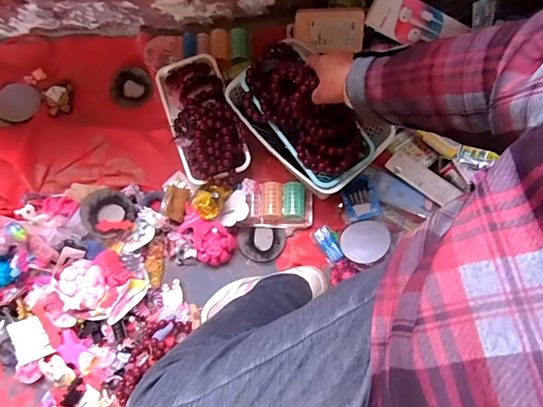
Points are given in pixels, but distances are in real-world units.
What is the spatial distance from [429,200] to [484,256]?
1.924ft

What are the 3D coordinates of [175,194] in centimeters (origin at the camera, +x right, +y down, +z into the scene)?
(-19.2, -1.7, 78.4)

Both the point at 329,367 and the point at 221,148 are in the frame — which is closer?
the point at 329,367

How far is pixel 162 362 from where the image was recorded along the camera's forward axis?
0.38 meters

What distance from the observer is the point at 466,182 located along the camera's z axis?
736 mm

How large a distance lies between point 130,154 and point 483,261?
2.540 feet

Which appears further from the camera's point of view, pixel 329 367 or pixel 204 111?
pixel 204 111

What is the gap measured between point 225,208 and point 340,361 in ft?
1.59

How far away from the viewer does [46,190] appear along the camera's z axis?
81.2 centimetres

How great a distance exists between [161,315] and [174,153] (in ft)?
1.06

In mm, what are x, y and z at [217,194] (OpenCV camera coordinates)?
(-106, -17, 772)

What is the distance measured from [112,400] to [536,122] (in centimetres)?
75.3

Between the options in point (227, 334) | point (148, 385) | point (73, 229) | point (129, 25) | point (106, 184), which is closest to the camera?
point (148, 385)

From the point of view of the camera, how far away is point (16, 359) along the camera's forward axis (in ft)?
2.35

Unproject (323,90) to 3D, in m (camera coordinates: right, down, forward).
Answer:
(0.072, -0.157, 0.550)

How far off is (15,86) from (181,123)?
16.48 inches

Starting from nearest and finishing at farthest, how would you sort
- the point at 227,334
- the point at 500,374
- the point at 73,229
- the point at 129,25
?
the point at 500,374 → the point at 227,334 → the point at 73,229 → the point at 129,25

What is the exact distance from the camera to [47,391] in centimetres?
72.6

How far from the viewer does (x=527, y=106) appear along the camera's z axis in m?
0.22

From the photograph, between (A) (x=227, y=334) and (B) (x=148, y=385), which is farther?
(A) (x=227, y=334)

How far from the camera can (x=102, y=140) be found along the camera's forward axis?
2.796ft

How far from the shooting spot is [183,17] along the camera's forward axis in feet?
2.89

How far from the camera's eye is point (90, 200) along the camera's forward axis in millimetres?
750
